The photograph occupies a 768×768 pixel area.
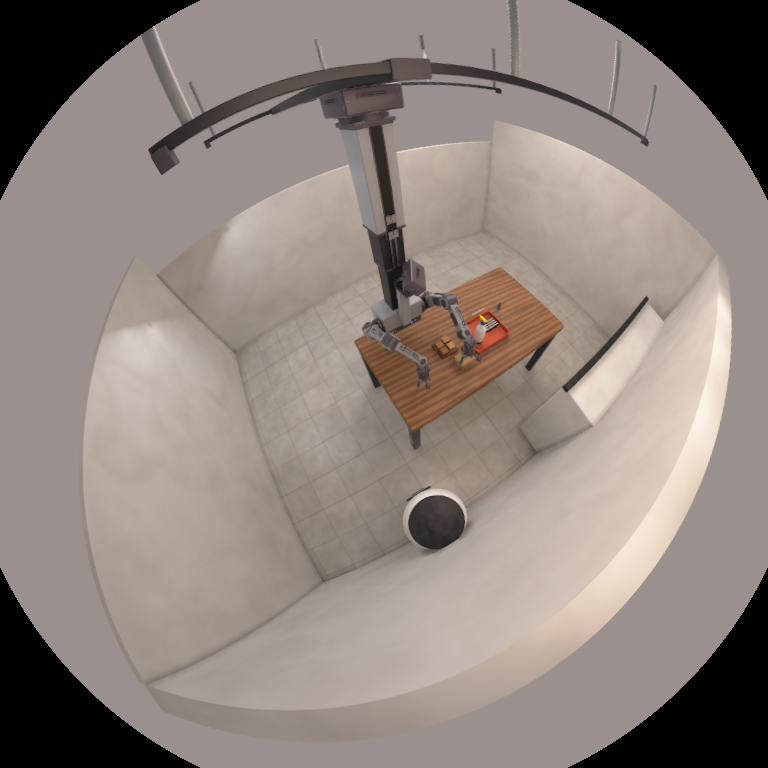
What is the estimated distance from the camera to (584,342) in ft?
8.179

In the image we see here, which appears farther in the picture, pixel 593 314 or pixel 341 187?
pixel 593 314

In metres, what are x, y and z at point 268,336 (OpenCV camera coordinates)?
(-1.544, -0.635, 3.155)

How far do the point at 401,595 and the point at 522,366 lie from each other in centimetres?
245.8

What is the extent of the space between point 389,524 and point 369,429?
3.028 feet

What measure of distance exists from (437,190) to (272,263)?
2.263 m

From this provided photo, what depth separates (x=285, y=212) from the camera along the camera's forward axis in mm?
2048

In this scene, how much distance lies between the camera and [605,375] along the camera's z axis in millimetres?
1363

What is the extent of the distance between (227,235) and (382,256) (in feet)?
6.231

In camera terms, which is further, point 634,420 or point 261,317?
point 261,317

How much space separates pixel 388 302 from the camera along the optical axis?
1517mm

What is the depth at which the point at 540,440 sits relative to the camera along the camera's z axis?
1.956 metres

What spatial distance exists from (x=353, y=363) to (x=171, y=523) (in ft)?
7.461

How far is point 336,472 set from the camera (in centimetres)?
231.1

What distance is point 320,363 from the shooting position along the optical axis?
2846 mm

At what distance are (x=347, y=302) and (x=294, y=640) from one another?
3316mm

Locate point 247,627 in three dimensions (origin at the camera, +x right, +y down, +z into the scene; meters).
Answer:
(-0.751, 1.340, 0.805)

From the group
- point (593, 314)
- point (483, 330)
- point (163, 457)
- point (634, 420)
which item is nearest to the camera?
point (634, 420)

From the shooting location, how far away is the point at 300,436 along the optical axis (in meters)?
2.511

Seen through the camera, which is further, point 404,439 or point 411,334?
point 404,439

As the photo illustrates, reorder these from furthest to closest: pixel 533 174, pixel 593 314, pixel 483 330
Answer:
1. pixel 593 314
2. pixel 533 174
3. pixel 483 330

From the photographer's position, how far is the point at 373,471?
2273mm

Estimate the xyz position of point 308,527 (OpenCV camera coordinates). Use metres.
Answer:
(-0.719, 1.366, 2.109)
